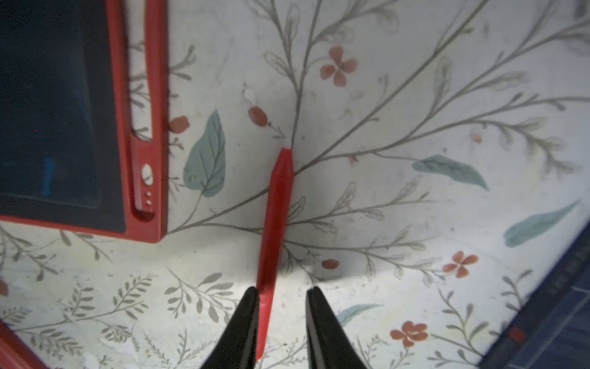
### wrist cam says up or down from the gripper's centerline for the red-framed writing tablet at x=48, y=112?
Up.

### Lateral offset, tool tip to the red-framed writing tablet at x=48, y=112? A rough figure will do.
9 cm to the left.

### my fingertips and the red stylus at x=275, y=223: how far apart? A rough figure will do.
Roughly 3 cm.

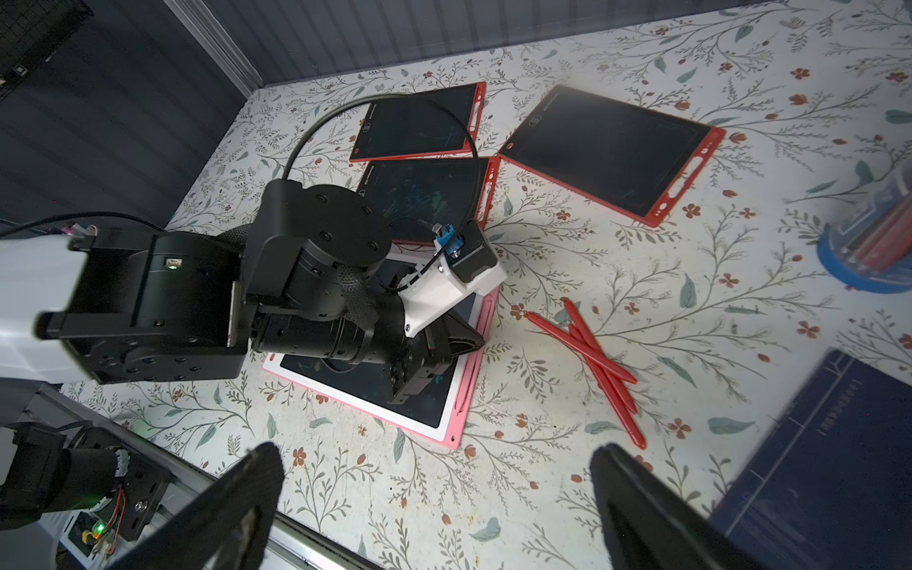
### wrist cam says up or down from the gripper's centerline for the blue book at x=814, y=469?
Down.

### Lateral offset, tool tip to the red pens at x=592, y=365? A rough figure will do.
14 cm to the right.

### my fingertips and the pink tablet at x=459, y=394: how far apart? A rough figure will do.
Roughly 24 cm.

